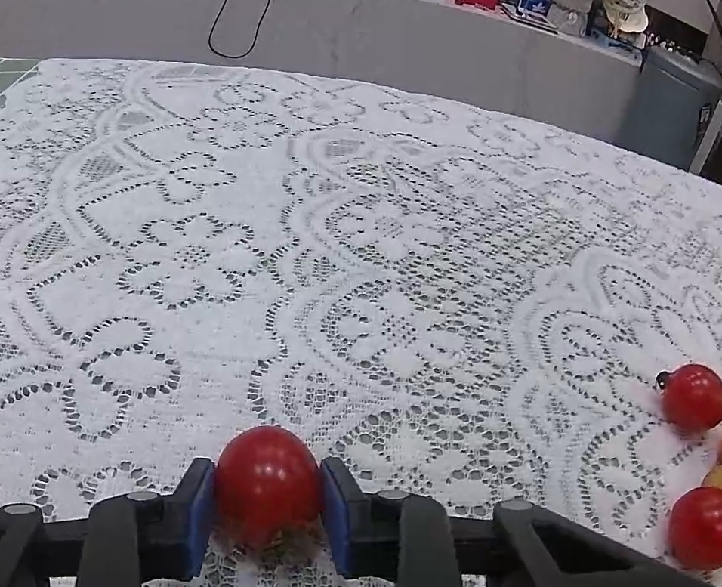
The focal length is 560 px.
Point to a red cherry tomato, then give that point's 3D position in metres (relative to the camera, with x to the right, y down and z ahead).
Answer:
[268, 486], at (-0.024, 0.051, 0.141)

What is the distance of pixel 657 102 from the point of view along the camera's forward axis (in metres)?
1.40

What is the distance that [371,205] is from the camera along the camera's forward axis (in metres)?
0.30

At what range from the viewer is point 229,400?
0.619 feet

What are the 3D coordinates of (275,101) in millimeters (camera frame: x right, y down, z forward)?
(-59, -141, 394)

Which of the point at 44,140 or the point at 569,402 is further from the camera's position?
the point at 44,140

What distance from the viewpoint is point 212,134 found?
337 millimetres

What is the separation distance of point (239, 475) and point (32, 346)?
0.344 feet

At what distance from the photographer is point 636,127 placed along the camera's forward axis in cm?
150.7

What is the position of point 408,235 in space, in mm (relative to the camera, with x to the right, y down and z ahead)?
(25, -30, 289)

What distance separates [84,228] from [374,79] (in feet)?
4.82

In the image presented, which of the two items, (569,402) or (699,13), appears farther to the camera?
(699,13)

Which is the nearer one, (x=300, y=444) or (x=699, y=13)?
(x=300, y=444)

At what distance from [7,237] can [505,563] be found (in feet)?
0.82

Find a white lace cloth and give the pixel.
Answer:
[269,257]

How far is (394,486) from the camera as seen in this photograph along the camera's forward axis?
0.582ft

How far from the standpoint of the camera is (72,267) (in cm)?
22.3

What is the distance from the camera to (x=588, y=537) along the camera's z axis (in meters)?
0.09

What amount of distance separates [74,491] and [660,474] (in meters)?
0.22
